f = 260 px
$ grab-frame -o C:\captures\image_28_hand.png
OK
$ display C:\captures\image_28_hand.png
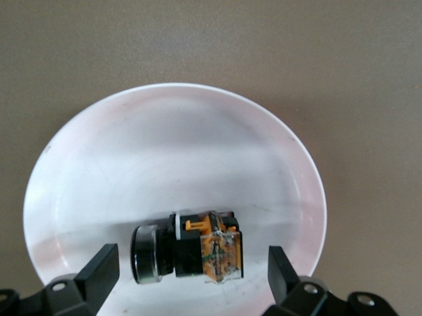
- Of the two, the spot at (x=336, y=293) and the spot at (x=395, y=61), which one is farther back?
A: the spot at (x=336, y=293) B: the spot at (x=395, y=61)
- A
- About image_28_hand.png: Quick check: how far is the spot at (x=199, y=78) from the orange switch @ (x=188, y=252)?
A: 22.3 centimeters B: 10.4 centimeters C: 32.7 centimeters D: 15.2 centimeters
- B
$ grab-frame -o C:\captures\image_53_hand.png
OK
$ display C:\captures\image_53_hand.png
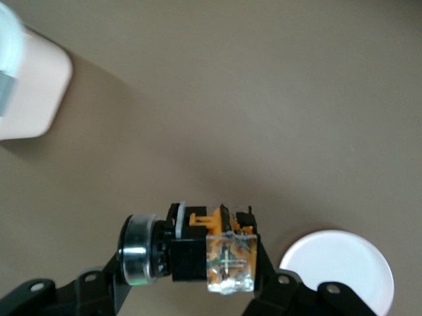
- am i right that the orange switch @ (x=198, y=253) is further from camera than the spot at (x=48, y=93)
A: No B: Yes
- A
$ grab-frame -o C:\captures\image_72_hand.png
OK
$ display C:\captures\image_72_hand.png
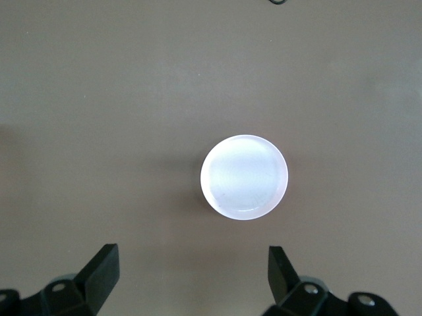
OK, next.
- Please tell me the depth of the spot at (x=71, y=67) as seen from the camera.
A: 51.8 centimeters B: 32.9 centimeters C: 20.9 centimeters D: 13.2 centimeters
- A
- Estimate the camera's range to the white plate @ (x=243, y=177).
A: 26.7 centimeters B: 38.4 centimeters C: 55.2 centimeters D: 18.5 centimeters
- C
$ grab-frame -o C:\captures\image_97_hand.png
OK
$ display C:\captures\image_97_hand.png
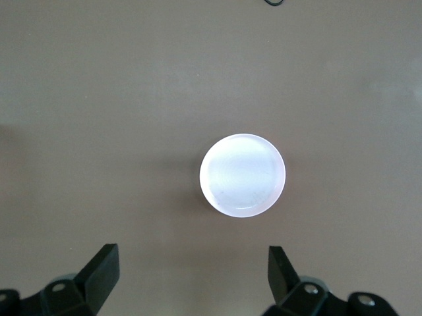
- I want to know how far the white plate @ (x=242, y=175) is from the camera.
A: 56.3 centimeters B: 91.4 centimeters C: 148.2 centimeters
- A
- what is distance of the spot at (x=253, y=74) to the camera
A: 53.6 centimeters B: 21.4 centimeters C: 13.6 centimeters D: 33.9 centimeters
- A
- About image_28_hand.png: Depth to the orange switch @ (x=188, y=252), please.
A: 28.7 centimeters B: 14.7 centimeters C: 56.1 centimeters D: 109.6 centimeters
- B
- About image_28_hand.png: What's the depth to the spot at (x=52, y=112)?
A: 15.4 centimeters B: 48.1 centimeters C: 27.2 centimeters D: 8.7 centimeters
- A
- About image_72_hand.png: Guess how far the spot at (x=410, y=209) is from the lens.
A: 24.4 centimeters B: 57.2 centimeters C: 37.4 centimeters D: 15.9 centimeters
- B
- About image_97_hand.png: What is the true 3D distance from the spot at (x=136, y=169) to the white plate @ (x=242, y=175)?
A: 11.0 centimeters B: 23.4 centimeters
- B
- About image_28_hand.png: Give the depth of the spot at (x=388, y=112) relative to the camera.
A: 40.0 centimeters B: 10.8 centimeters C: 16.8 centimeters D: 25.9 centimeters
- C
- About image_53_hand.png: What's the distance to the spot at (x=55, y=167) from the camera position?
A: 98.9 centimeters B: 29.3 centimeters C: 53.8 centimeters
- C
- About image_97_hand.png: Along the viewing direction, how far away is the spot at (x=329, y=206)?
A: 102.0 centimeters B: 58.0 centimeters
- B
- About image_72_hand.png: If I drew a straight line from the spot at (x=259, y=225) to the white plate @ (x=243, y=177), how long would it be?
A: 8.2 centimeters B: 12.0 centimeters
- B
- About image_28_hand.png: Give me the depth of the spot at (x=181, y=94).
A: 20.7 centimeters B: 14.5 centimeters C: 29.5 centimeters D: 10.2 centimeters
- B
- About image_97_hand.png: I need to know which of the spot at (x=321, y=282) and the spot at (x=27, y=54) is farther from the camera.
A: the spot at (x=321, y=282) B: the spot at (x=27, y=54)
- A
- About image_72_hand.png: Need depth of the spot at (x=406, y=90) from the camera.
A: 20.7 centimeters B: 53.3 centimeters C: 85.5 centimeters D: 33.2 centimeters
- B
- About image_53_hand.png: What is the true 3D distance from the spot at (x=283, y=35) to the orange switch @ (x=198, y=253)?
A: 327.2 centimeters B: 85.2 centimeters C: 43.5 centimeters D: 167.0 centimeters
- C
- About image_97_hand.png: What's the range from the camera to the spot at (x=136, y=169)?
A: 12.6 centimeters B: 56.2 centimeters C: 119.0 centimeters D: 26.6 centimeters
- B
